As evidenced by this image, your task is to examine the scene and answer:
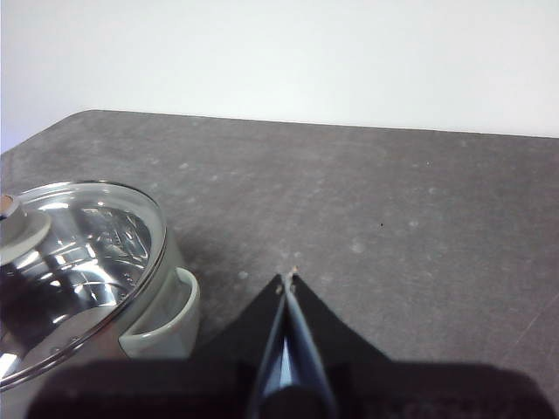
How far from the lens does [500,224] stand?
0.497m

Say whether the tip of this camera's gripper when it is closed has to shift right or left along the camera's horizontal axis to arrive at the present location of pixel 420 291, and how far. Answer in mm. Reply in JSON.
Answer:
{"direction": "right", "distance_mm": 145}

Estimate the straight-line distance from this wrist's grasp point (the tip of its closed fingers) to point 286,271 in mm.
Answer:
341

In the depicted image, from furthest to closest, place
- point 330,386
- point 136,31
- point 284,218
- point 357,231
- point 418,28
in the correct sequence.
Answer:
1. point 136,31
2. point 418,28
3. point 284,218
4. point 357,231
5. point 330,386

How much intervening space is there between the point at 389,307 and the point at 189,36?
0.653m

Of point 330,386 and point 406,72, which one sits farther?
point 406,72

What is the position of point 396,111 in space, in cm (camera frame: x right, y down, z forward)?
(20.3, -17.8, 72.5)

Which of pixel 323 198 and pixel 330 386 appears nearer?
pixel 330 386

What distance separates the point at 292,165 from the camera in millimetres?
668

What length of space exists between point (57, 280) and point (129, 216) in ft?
0.373

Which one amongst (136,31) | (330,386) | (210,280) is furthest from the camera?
(136,31)

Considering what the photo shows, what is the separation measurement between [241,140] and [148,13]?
31.7cm

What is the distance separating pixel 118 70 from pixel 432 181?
719 millimetres

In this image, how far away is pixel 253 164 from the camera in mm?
683

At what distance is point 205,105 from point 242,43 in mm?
169

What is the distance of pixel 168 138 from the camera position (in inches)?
31.51

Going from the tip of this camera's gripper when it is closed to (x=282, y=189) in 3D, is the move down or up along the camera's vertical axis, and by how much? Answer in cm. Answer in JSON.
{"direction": "up", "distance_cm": 5.5}

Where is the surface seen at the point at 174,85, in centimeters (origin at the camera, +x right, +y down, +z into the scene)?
(-24.5, -26.8, 86.3)

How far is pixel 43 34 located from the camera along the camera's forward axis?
0.894 m

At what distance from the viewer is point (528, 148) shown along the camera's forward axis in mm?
632

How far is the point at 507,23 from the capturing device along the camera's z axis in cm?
58.9

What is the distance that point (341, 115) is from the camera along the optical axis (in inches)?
30.22

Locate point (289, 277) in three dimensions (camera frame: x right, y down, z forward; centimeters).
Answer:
(0.4, 8.1, 45.9)

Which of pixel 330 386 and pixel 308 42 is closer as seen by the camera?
pixel 330 386

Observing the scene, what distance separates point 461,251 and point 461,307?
0.085 m

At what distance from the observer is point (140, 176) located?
68.7 centimetres

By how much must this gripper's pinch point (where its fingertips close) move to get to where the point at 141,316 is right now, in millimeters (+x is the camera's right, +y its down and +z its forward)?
(-104, 52, 151)
